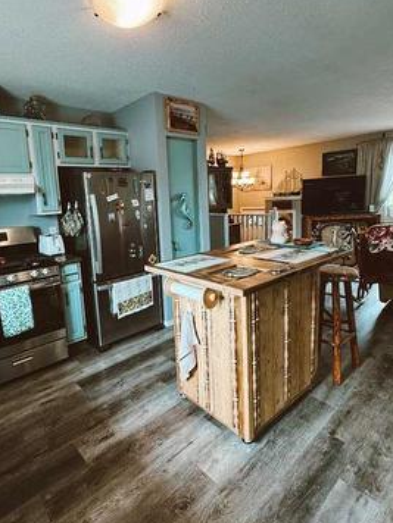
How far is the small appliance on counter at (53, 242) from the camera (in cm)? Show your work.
Endpoints: (51, 227), (51, 257)
Actual span ≈ 28.5 cm
Span in the image = 257 - 227 = 30 px
Focal length ≈ 300 px
Depth = focal length * actual span / span in the image = 300 * 28.5 / 30 = 285.0 cm
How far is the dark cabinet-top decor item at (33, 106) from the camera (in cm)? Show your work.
Endpoints: (34, 95), (34, 119)
Actual span ≈ 24.0 cm
Span in the image = 119 - 95 = 24 px
Depth = focal length * actual span / span in the image = 300 * 24.0 / 24 = 300.0 cm
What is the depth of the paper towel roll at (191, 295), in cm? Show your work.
Endpoints: (167, 283), (221, 301)
Actual span ≈ 33.2 cm
Span in the image = sqrt((221 - 167)^2 + (301 - 283)^2) = 57 px
Depth = focal length * actual span / span in the image = 300 * 33.2 / 57 = 174.7 cm
